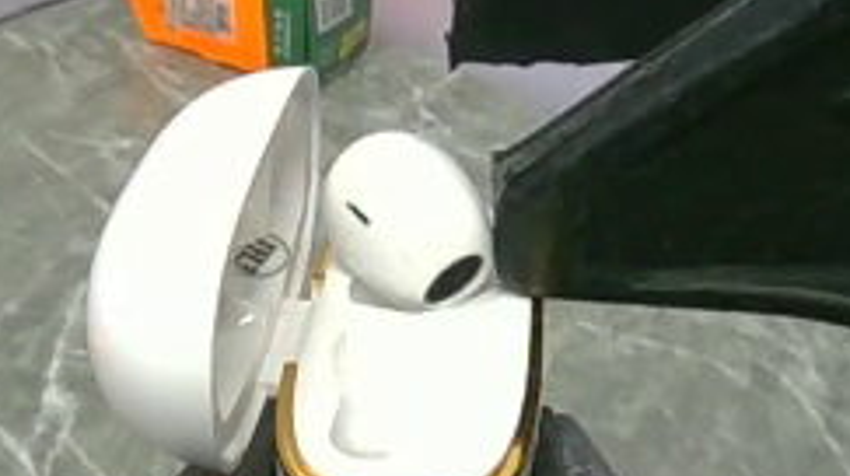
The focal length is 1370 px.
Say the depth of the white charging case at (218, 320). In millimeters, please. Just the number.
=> 115
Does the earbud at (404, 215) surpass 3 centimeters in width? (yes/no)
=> No
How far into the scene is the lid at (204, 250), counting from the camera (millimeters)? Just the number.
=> 114
